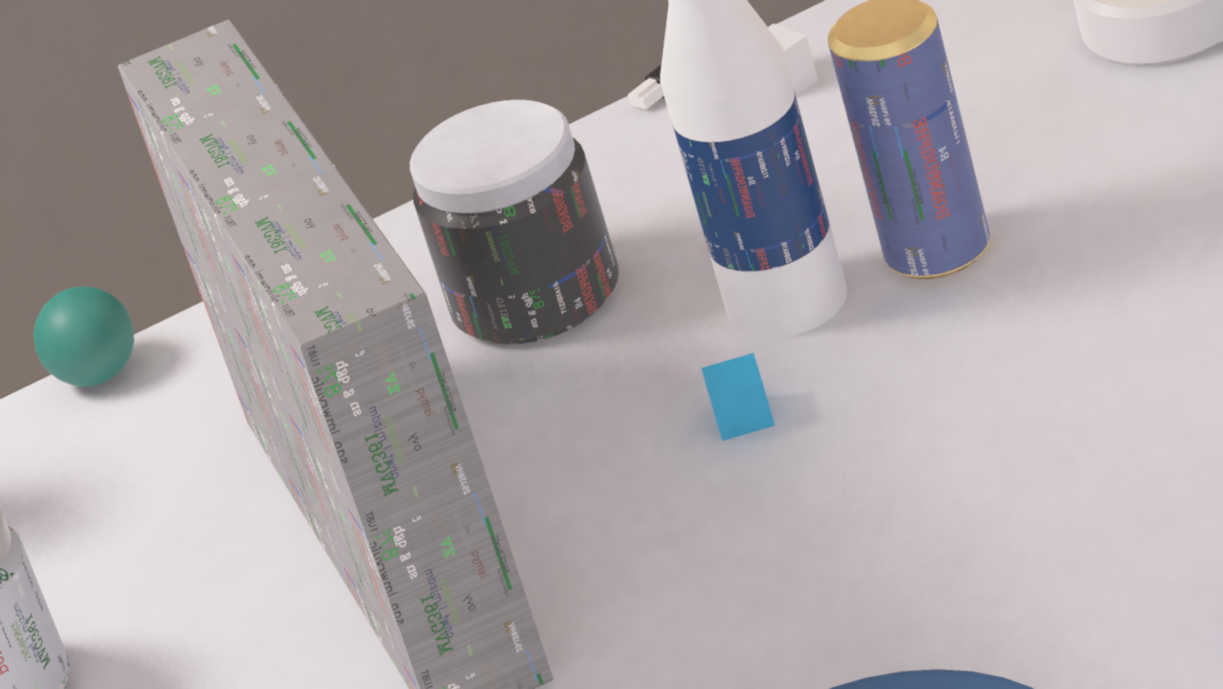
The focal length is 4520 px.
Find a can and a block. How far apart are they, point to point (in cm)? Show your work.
Can: pixel (909, 137), depth ~ 214.4 cm
Block: pixel (737, 396), depth ~ 211.4 cm
Difference across the image ~ 14.8 cm
Depth difference = 214.4 - 211.4 = 3.0 cm
Distance = sqrt(difference across the image**2 + depth difference**2) = sqrt(14.8**2 + 3.0**2) = 15.1 cm
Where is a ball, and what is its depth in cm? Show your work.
Pixel: (84, 336)
Edges: (34, 336), (134, 336)
Apparent size = 134 - 34 = 100 px
True size ~ 5.0 cm
Depth = focal length * true size / apparent size = 4520 * 5.0 / 100 = 226.0 cm
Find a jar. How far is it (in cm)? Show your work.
Pixel: (513, 222)
Edges: (476, 106), (549, 336)
Apparent size = sqrt((549 - 476)**2 + (336 - 106)**2) = 241 px
True size ~ 12.1 cm
Depth = focal length * true size / apparent size = 4520 * 12.1 / 241 = 226.9 cm
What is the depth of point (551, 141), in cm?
220.4
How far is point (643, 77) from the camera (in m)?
2.833
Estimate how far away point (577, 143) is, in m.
2.232
